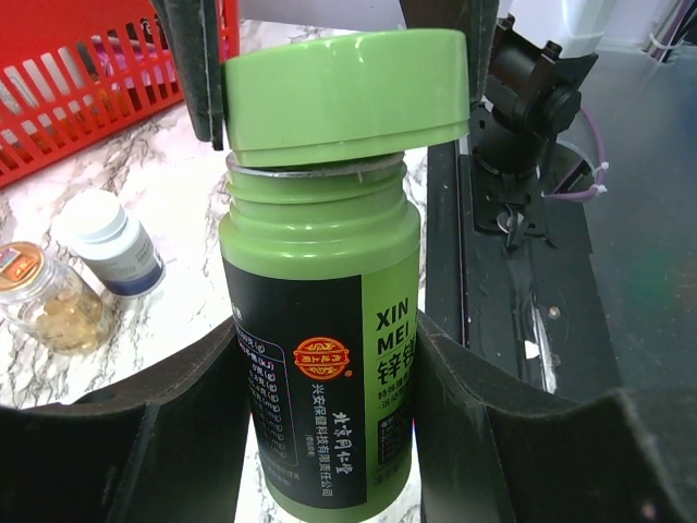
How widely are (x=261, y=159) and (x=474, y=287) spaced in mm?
338

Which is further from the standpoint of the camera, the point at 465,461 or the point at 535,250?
the point at 535,250

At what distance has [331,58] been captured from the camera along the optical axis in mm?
65

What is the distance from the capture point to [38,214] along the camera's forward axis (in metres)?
0.404

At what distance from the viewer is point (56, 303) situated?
28.2 centimetres

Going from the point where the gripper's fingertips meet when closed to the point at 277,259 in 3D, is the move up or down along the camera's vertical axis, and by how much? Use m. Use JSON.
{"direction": "up", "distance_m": 0.020}

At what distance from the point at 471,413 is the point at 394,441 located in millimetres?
56

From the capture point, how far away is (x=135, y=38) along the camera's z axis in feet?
1.369

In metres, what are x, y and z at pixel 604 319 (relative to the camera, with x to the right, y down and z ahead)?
(0.222, 0.047, 0.371)

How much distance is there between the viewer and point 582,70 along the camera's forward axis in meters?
0.343

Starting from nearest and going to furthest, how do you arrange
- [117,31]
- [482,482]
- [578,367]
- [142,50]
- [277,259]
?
1. [482,482]
2. [277,259]
3. [578,367]
4. [117,31]
5. [142,50]

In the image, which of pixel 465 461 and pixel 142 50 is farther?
pixel 142 50

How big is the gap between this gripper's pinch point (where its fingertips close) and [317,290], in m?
0.063

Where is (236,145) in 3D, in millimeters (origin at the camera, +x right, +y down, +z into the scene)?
(-22, -23, 81)

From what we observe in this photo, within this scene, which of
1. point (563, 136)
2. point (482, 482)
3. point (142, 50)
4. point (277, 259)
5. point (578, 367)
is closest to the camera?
point (482, 482)

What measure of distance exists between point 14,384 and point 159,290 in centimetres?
12.1

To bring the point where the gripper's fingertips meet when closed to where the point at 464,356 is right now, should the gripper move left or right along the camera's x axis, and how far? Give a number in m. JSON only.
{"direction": "right", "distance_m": 0.032}

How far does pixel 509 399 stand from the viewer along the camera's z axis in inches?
2.82

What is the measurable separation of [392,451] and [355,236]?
0.065 meters

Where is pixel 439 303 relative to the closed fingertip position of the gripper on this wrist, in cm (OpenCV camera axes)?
(8.4, 1.4, 22.9)

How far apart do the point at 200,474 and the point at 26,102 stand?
428 mm

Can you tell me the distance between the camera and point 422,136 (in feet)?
0.240

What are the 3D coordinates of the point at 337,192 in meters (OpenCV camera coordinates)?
(-0.003, -0.014, 0.082)

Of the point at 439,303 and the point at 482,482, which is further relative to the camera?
the point at 439,303

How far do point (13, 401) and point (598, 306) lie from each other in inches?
18.85

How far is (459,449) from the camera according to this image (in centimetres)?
7.4

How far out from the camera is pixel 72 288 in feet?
0.962
